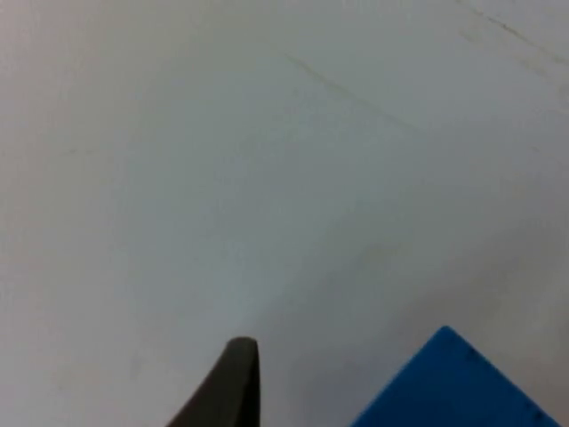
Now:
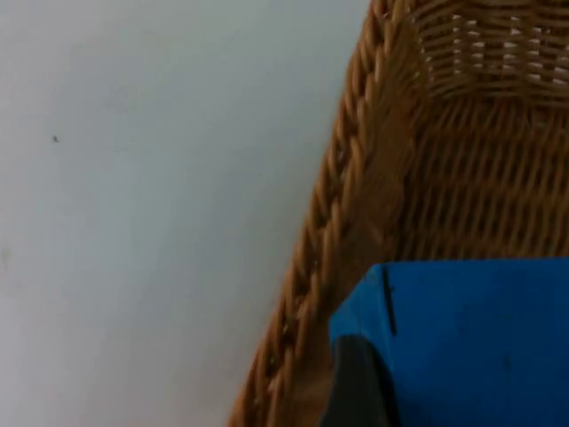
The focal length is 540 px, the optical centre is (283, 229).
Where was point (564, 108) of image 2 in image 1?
out of view
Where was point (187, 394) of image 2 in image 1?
out of view
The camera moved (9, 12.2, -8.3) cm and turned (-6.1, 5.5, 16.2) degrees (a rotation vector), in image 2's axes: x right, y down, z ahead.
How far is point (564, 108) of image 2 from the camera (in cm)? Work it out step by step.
Same point in image 1: out of view, so can't triangulate
Depth ≈ 24.3 cm
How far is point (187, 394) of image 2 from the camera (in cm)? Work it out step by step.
Same point in image 1: out of view, so can't triangulate
Depth ≈ 21.6 cm
